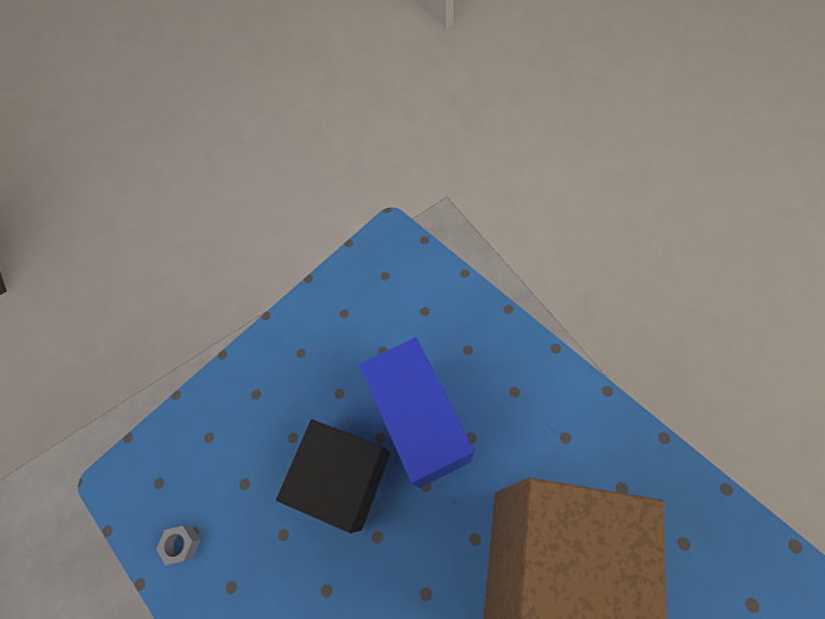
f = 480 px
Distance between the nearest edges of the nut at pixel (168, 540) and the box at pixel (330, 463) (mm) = 82
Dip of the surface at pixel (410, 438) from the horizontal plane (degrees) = 0
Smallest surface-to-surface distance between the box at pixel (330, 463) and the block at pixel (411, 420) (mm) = 10
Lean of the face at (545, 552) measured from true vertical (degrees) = 90
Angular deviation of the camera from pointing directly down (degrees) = 23
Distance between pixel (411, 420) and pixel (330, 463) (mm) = 75
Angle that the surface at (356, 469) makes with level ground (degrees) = 0
